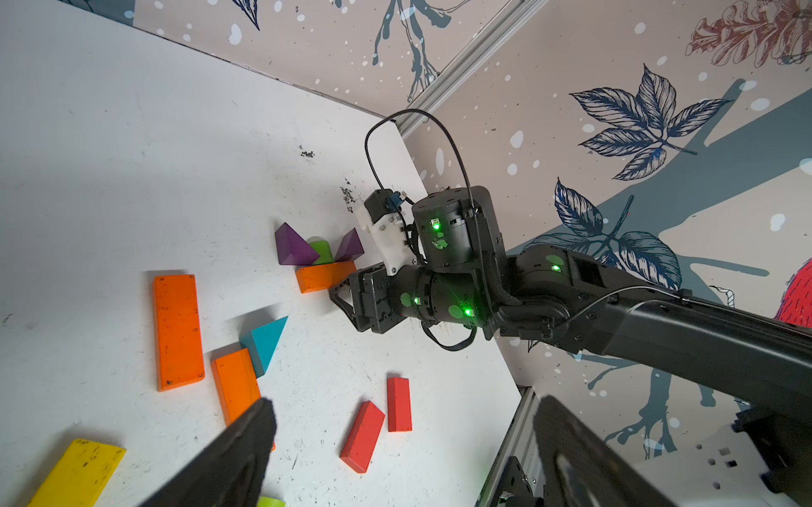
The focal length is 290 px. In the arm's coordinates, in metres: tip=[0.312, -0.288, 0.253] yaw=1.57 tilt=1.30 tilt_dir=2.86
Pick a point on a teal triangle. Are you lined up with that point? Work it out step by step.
Teal triangle: pixel (264, 342)
Going straight down, the gripper lands at: (190, 466)
Offset right in the image ≈ 0.016 m
Offset up in the image ≈ 0.090 m
Image right, in the arm's axes = (cos(yaw), sin(yaw)) = (cos(1.57), sin(1.57)) = (0.001, 1.000)
Image up, in the arm's axes = (-sin(yaw), cos(yaw)) = (-1.000, 0.001)
Move = offset right × image right + offset up × image up = 0.016 × (0.001, 1.000) + 0.090 × (-1.000, 0.001) = (-0.090, 0.016) m
Goal = tip + move = (0.312, -0.288) + (-0.090, 0.016) = (0.222, -0.272) m
Length of the move = √((-0.090)² + 0.016²) = 0.091 m
Lined up (within 0.02 m)? 0.091 ≥ 0.02, so no
